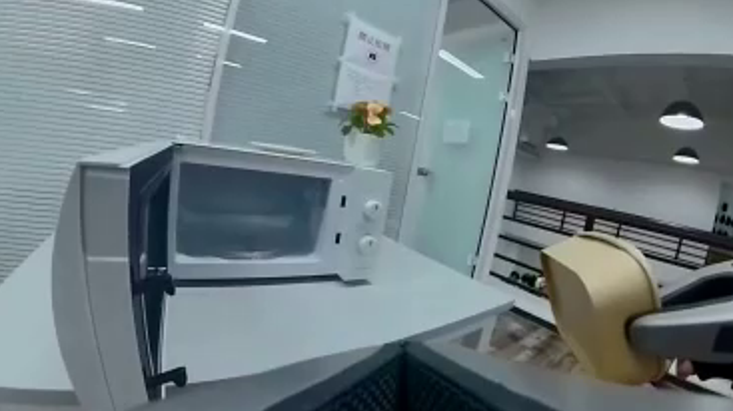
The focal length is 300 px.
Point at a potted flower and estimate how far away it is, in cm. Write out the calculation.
Pixel: (364, 124)
Opposite edges: (368, 102), (368, 166)
Size in pixels = 166 - 102 = 64 px
True size ≈ 13.4 cm
Depth = focal length * true size / size in pixels = 300 * 13.4 / 64 = 62.8 cm
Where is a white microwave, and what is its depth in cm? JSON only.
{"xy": [248, 212], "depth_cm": 54.6}
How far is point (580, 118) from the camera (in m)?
3.815
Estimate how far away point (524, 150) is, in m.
4.342
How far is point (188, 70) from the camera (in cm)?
94.8
